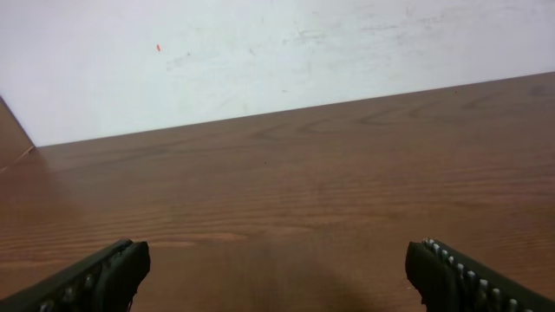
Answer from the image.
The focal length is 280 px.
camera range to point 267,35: 0.54 metres
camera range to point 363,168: 0.40 metres
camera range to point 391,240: 0.29 metres
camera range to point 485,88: 0.57 metres
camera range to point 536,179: 0.34 metres
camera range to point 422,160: 0.40 metres
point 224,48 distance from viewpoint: 0.55 metres
